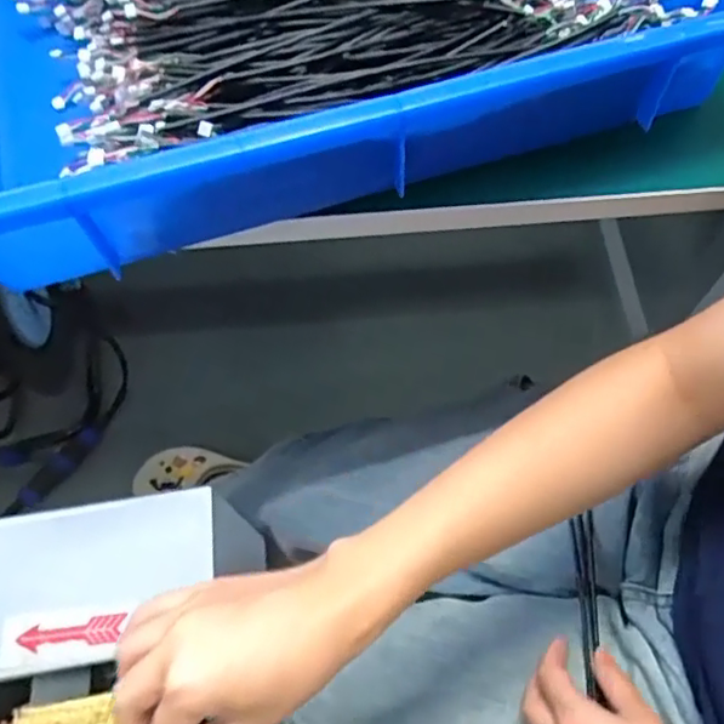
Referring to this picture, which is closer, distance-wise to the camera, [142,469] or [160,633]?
[160,633]

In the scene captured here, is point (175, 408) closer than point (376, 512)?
No

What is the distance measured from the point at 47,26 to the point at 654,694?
564 millimetres

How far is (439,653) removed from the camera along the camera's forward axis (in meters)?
0.498

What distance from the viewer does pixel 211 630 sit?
1.072 ft

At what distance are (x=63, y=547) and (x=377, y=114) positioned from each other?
307 mm

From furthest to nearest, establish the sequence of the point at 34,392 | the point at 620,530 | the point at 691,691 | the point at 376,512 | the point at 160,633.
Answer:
the point at 34,392 → the point at 376,512 → the point at 620,530 → the point at 691,691 → the point at 160,633

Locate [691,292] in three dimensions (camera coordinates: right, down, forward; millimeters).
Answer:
(432, -91, 859)

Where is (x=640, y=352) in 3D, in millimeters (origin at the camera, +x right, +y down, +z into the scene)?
(151, -6, 360)

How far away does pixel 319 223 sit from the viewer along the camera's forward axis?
1.201 ft

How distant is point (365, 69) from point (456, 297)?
2.379 ft

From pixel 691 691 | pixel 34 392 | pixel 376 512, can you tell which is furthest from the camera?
pixel 34 392

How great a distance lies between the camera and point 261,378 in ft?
3.593

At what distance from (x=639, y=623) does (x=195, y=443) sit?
743mm

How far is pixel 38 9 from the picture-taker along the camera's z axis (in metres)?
0.426

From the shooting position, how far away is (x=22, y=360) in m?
0.978

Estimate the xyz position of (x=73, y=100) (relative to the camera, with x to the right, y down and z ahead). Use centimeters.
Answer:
(-16.9, -15.5, 39.7)

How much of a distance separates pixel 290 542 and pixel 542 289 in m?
0.604

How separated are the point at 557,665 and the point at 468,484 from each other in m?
0.153

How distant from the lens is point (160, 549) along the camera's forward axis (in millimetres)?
416

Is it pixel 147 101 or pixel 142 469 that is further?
pixel 142 469

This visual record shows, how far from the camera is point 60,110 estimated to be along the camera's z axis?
40.1 cm

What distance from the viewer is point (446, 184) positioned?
1.182ft
